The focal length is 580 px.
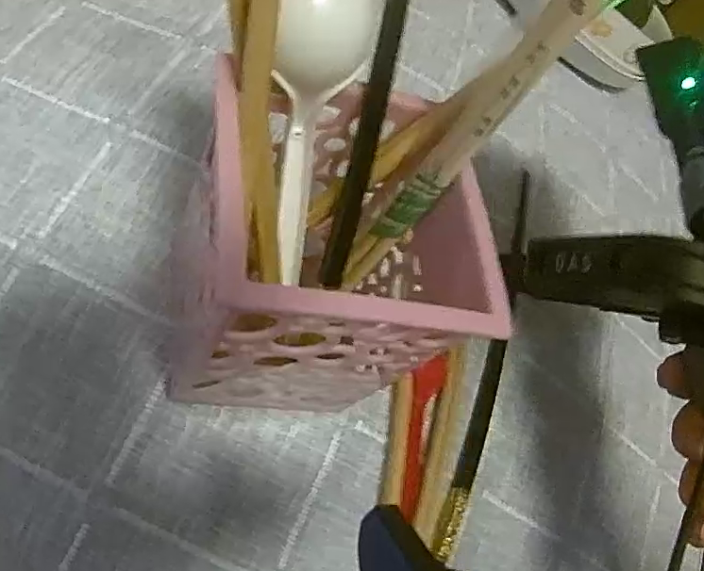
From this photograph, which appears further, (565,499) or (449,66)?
(449,66)

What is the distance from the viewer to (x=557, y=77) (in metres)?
0.432

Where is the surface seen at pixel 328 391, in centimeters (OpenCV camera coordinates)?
(-0.8, 3.6, 19.8)

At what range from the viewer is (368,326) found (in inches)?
5.44

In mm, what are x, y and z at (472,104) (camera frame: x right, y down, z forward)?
(36, -51, 158)

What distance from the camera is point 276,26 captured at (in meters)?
0.133

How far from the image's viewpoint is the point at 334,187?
0.191 meters

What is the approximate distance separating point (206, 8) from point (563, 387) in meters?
0.279

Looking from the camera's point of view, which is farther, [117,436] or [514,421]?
[514,421]

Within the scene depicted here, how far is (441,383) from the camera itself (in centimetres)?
25.1

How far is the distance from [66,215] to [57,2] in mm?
140

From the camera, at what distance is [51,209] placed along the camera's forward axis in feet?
0.679

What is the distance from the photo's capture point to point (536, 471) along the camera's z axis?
10.40 inches

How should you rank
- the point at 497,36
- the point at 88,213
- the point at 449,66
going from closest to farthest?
the point at 88,213
the point at 449,66
the point at 497,36

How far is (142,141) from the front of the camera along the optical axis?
23.9 centimetres

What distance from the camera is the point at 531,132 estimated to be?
0.375 metres

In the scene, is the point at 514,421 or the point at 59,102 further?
the point at 514,421

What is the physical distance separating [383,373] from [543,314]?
0.159 meters

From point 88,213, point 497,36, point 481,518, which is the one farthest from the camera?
point 497,36

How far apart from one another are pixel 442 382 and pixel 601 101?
13.34 inches

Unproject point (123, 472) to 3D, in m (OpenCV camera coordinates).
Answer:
(-0.077, 0.065, 0.181)

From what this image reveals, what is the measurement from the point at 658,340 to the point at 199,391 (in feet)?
1.036

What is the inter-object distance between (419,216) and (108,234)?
121mm
